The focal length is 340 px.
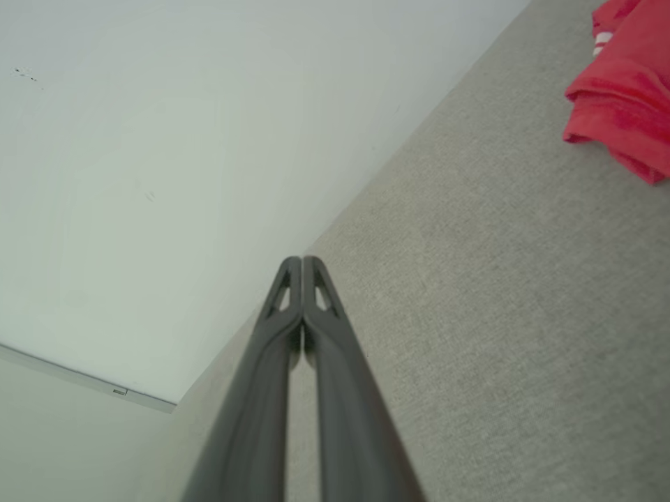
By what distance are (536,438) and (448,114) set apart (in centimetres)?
28.4

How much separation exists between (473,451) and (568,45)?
27.9cm

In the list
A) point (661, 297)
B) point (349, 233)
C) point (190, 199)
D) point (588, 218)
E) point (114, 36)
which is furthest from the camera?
point (190, 199)

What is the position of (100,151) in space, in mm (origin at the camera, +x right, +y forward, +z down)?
(-414, 555, -176)

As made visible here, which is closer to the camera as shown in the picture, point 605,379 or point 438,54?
point 605,379

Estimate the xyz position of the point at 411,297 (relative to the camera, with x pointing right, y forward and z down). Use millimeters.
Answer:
(53, 249, 33)

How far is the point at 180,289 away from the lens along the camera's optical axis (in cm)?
74.2

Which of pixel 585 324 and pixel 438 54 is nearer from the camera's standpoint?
pixel 585 324

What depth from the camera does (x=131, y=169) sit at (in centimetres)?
57.9

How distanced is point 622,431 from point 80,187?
2.508 ft

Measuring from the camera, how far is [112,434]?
2.943 feet

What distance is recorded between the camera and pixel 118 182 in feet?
1.936

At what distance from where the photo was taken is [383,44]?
0.508 metres

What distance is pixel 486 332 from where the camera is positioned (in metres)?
0.194

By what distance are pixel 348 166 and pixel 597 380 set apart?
20.10 inches

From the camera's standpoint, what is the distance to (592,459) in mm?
137

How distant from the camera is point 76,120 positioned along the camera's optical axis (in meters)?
0.522

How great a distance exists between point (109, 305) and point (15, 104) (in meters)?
0.457

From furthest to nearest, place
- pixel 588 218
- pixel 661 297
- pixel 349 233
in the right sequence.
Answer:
1. pixel 349 233
2. pixel 588 218
3. pixel 661 297

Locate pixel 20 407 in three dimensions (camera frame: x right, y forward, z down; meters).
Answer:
(-0.814, 0.782, 0.410)

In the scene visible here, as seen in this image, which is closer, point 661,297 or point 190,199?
point 661,297

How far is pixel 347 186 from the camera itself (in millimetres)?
630

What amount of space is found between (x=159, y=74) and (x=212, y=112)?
0.095 metres
